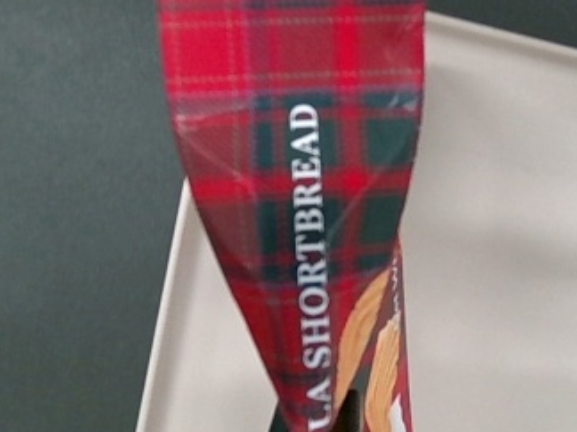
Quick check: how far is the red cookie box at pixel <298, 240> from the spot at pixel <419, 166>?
0.174 m.
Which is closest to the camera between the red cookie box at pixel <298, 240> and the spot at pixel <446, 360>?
The red cookie box at pixel <298, 240>.
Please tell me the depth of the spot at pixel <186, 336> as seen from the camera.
0.277 m.
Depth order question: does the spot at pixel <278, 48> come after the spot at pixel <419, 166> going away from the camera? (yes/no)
No.
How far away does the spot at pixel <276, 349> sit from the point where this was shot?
0.111 m.
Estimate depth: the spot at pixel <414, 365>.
0.280 m.
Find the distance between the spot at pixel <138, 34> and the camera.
0.265 m.
